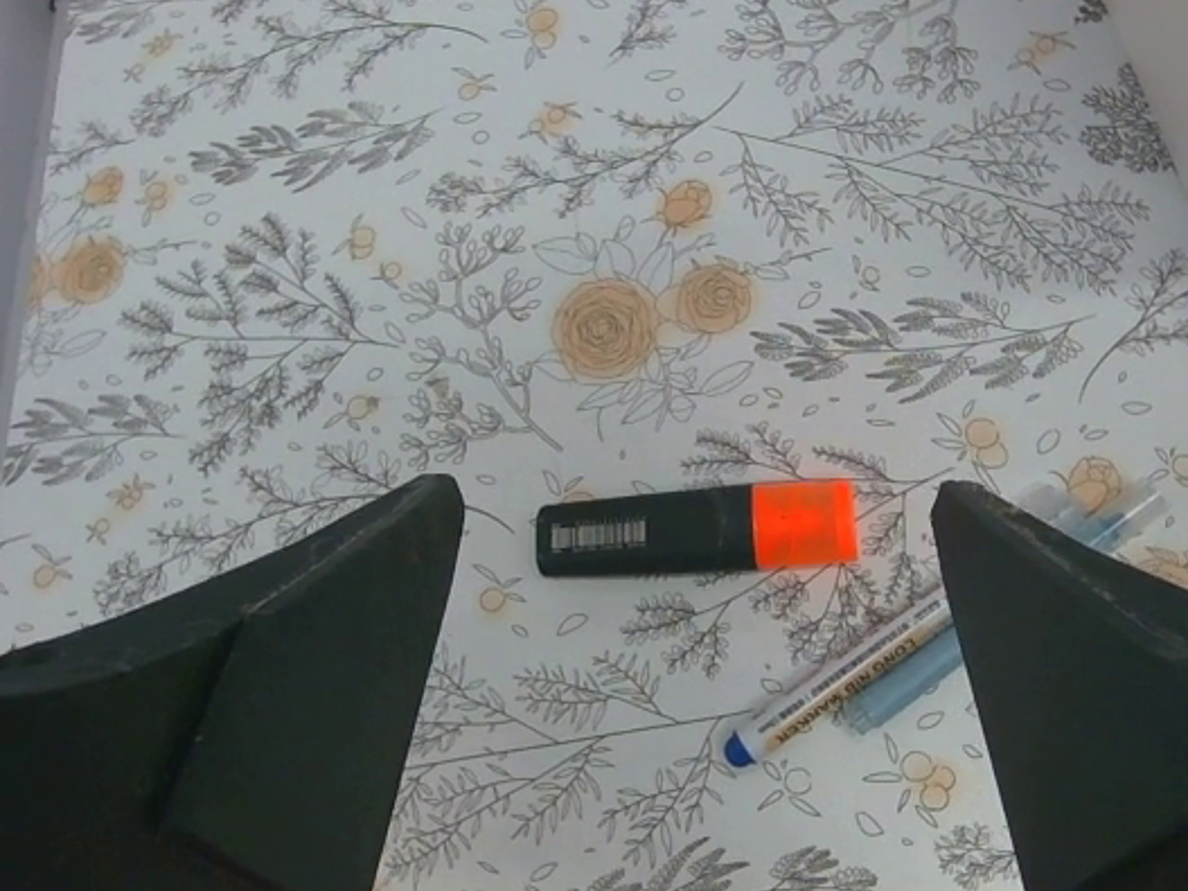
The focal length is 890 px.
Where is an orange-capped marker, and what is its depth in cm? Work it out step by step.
Location: (794, 524)
Edges: (538, 538), (853, 522)
Size in the image = √((853 - 538)² + (538 - 522)²) = 315 px
Physical size ≈ 10.3 cm
Depth = focal length × physical size / size in the image = 890 × 10.3 / 315 = 29.1 cm
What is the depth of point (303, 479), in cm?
32.4
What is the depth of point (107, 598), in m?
0.32
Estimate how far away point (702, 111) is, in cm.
34.1
